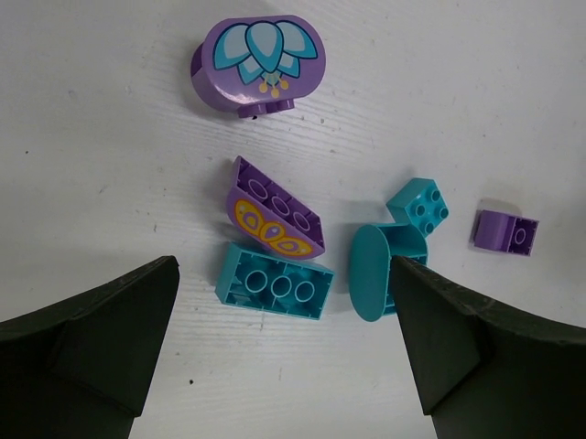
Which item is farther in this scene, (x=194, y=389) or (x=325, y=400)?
(x=325, y=400)

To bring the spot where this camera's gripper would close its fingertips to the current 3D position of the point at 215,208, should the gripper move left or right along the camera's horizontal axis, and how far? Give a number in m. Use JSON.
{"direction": "left", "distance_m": 0.039}

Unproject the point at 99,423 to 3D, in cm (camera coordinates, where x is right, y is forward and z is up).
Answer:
(-5.1, 9.2, -5.2)

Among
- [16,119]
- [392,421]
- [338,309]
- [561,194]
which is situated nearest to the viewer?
[16,119]

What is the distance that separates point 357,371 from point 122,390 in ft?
0.674

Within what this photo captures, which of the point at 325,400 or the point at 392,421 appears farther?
the point at 392,421

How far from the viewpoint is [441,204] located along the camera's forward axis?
25.1cm

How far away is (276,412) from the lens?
0.809 feet

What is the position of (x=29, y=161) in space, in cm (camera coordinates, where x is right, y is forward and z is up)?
(-12.1, 16.1, 2.9)

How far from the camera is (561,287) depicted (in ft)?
1.237

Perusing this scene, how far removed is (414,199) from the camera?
0.239 m

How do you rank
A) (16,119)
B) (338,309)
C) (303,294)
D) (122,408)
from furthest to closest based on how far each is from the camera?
(338,309)
(303,294)
(16,119)
(122,408)

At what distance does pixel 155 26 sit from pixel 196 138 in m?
0.056

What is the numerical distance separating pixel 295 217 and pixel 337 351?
116 millimetres

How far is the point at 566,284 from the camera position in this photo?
0.380 meters

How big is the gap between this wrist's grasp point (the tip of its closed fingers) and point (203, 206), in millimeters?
72

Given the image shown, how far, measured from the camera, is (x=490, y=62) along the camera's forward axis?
273 mm

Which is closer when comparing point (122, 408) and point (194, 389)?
point (122, 408)

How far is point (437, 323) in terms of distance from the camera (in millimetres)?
102

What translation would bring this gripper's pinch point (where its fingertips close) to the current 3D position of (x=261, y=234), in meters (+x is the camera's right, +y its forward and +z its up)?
(-0.012, 0.037, 0.011)

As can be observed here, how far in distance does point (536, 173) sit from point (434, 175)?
12.6 centimetres

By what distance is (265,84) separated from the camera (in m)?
0.171

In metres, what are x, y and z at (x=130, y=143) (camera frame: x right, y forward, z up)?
(-0.083, 0.178, 0.041)

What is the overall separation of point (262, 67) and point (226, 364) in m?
0.173

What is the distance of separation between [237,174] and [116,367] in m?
0.104

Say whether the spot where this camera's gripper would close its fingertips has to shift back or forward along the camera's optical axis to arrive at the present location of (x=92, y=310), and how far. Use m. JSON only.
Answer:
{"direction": "back", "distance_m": 0.060}

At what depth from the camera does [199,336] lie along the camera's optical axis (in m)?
0.212
